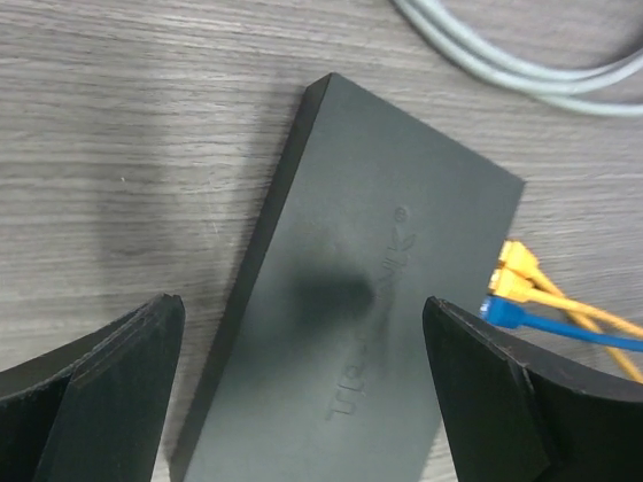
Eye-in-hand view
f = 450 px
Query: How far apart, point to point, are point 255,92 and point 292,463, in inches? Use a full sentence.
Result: The distance of point 255,92 from point 292,463 is about 5.4 in.
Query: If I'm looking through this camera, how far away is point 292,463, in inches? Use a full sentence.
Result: The distance between the lens and point 292,463 is 6.4 in.
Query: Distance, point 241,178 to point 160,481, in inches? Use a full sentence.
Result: The segment joining point 241,178 and point 160,481 has a length of 4.7 in.
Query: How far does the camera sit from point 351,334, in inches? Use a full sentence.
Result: From the lens, point 351,334 is about 6.6 in away.
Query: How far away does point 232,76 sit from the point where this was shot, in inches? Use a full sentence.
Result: The estimated depth of point 232,76 from the camera is 6.5 in.
